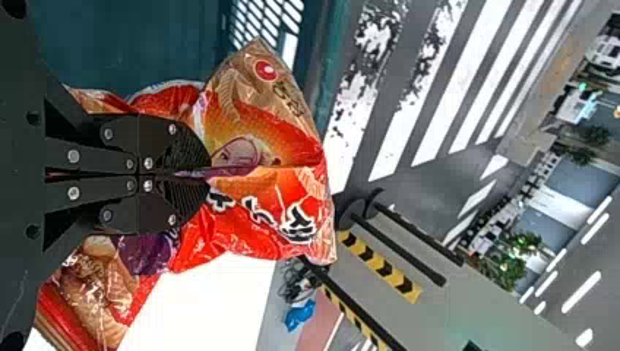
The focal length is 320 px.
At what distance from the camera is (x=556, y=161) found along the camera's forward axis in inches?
448.21

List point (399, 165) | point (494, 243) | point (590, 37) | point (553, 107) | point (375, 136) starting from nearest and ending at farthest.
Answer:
1. point (375, 136)
2. point (399, 165)
3. point (590, 37)
4. point (553, 107)
5. point (494, 243)

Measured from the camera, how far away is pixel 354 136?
2115 mm

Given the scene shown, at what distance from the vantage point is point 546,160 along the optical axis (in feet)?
37.961

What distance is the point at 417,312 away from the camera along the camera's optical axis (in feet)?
7.745

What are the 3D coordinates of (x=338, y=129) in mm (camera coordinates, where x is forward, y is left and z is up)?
(1944, -173, 273)

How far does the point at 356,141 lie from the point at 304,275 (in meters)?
1.232

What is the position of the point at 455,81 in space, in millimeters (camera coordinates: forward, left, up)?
(2818, -1297, 831)

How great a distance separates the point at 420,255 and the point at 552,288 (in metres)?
8.899

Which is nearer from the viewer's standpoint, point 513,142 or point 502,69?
point 502,69

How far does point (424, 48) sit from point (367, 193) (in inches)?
47.94

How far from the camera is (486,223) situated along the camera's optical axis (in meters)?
9.027

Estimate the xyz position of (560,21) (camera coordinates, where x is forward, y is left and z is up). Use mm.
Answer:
(4224, -3366, 2057)

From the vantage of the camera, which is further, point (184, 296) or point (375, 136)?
point (375, 136)

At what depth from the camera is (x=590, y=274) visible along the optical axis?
7077 millimetres

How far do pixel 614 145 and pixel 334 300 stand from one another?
12477 mm

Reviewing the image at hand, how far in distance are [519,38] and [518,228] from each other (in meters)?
11.315

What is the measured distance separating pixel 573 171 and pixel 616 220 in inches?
127.43

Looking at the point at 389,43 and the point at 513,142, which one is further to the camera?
the point at 513,142

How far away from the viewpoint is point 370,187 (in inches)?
107.68

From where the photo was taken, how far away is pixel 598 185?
10.761 meters

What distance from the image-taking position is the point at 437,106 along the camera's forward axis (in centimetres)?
282.8

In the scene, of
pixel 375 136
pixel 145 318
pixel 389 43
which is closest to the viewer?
pixel 145 318
